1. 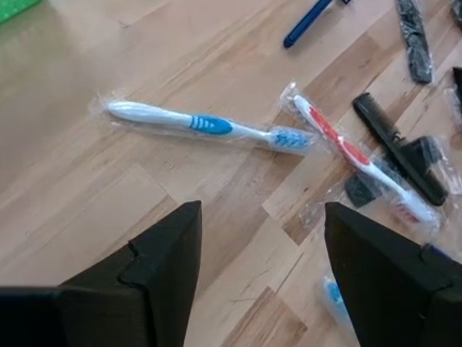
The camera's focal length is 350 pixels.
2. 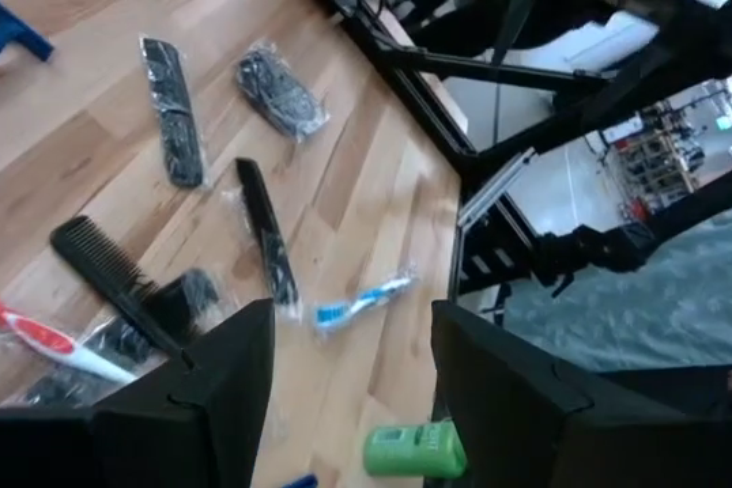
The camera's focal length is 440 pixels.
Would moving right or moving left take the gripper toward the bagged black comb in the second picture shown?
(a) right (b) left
b
